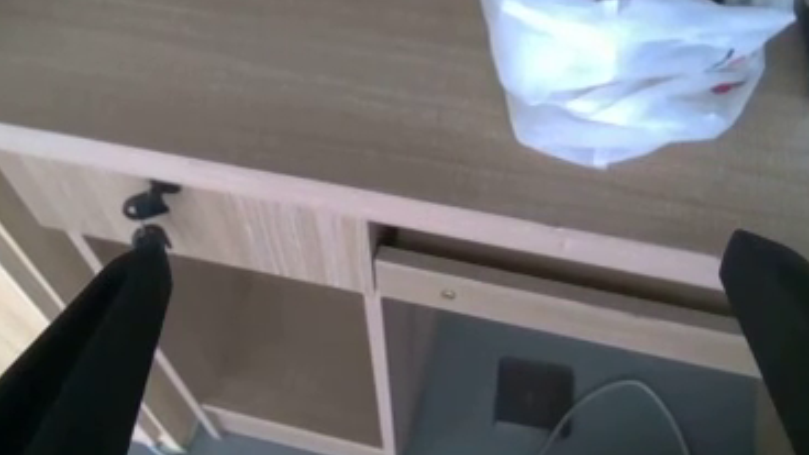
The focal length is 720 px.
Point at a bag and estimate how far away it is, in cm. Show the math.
Location: (618, 16)
Opposite edges: (489, 25), (788, 25)
Size in pixels = 788 - 489 = 299 px
Real size ≈ 16.3 cm
Distance = focal length * real size / size in pixels = 720 * 16.3 / 299 = 39.3 cm
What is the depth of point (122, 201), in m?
0.539
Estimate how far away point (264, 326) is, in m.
1.083
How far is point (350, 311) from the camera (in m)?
1.100
